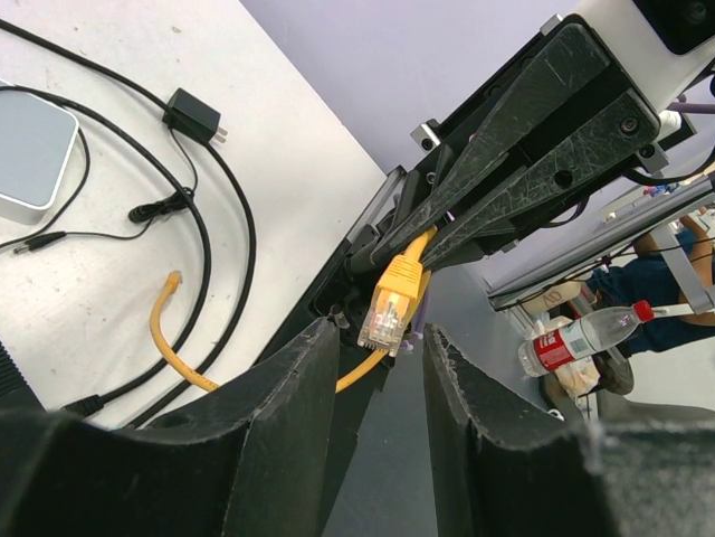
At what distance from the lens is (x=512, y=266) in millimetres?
864

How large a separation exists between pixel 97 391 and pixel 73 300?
6.9 centimetres

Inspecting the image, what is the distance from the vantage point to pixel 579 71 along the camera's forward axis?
0.183 m

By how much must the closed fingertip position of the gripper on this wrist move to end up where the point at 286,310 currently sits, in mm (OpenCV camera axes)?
(-79, 25, 358)

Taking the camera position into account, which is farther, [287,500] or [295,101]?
[295,101]

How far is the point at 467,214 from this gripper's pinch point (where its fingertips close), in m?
0.068

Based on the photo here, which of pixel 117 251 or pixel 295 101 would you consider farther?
pixel 295 101

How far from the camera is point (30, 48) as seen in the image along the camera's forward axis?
0.439m

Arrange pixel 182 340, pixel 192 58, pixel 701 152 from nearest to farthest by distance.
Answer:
pixel 182 340, pixel 192 58, pixel 701 152

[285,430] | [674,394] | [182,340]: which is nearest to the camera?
[285,430]

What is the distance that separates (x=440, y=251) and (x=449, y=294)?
59.5 centimetres

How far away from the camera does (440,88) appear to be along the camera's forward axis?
2.473ft

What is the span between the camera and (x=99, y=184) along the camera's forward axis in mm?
423

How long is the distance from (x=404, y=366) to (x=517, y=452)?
56.6 centimetres

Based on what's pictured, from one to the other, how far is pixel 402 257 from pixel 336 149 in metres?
0.584

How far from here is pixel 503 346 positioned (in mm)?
815

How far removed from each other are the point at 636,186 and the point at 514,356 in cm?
34.1

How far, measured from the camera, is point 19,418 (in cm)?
3.6

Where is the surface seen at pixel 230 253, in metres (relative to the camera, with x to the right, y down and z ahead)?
(-0.124, -0.015, 0.488)

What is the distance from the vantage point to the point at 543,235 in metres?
0.814

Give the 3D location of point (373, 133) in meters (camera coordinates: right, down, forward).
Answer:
(0.029, -0.228, 0.823)

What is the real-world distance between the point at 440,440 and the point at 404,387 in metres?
0.508

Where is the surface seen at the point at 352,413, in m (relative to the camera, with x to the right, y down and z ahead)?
(-0.004, 0.149, 0.497)

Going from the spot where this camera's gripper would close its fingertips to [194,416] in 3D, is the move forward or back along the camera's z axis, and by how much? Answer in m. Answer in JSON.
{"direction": "back", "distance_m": 0.071}

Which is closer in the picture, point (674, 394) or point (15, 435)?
point (15, 435)

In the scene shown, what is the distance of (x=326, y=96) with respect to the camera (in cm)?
81.2

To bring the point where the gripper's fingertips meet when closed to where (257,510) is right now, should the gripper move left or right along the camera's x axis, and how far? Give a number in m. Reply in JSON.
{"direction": "left", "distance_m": 0.021}
